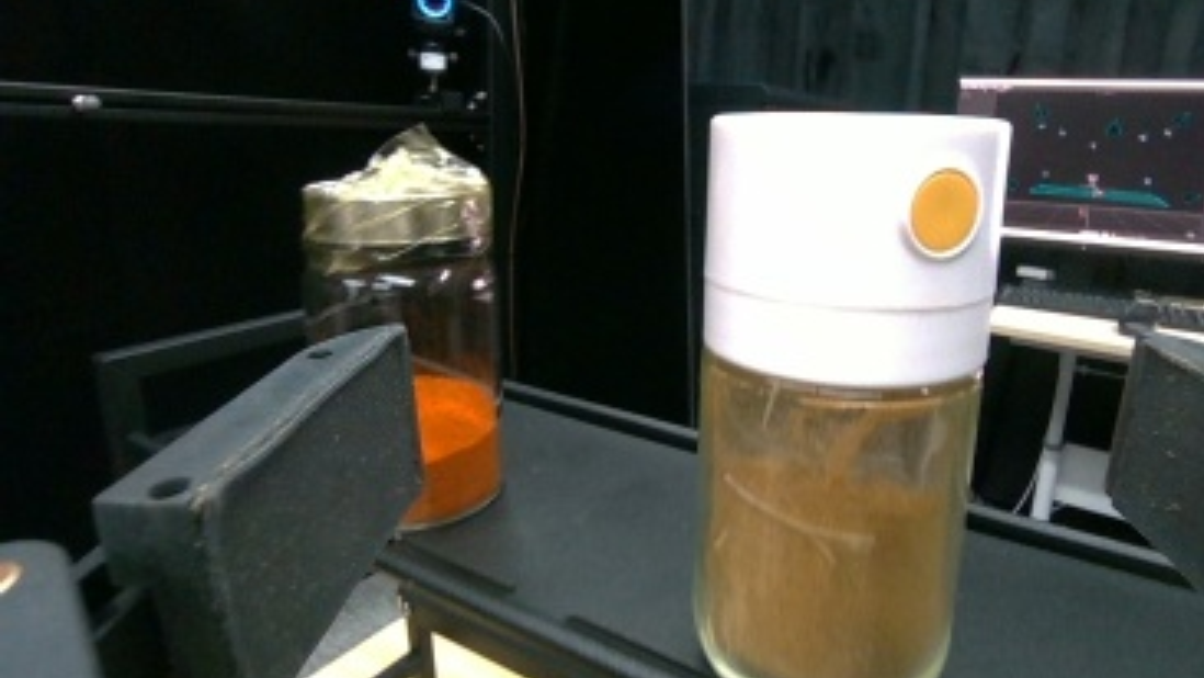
Which way should the lid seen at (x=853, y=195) slide to get closer to the centre of the photo, right or left?
[A] left
[B] right
=> [A]
From a fixed spot the same distance from both, which of the round yellow button seen at (x=945, y=205) or the lid would need more zoom to fill the frame?
[A] the round yellow button
[B] the lid
=> [A]
